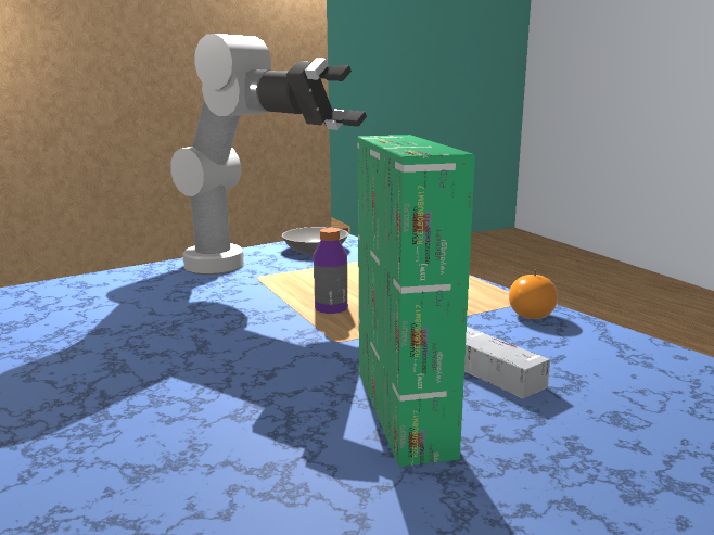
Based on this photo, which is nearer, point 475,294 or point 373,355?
point 373,355

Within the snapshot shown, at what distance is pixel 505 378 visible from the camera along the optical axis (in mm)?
716

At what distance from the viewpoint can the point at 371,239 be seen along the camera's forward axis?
639 millimetres

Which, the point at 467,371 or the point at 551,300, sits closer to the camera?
the point at 467,371

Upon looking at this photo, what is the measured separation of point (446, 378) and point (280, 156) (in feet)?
3.20

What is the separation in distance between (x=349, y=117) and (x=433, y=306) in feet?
1.71

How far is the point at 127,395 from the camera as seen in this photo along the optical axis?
71.5 cm

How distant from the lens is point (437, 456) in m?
0.58

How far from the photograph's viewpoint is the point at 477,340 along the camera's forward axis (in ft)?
2.53

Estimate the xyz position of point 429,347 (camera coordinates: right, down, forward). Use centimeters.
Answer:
(6.4, 7.1, 54.8)

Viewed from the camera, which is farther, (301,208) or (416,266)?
(301,208)

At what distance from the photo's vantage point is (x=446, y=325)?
21.45 inches

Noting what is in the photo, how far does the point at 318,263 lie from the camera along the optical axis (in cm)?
94.8

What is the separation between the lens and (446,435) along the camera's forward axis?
57.7 centimetres

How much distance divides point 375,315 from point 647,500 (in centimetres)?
29.5

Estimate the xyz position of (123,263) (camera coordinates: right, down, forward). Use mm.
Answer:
(-484, -9, 1283)

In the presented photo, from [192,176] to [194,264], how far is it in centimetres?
16.4
